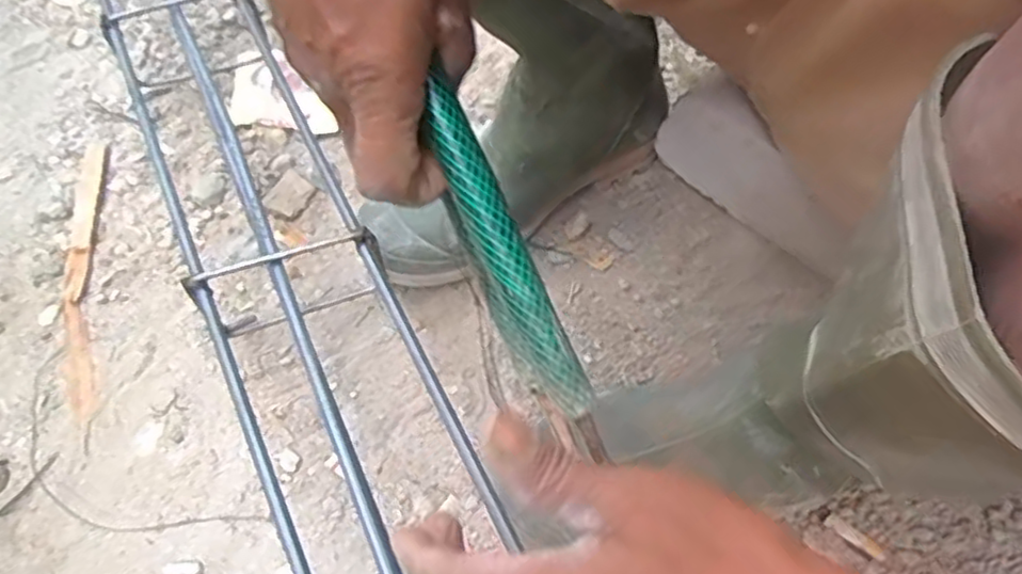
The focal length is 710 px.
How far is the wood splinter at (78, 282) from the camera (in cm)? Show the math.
Edges: (90, 144), (80, 425)
Actual size ≈ 21.4 cm
Size in pixels = √((90 − 80)² + (425 − 144)²) = 281 px
Distance = focal length × actual size ÷ size in pixels = 710 × 21.4 ÷ 281 = 54.1 cm
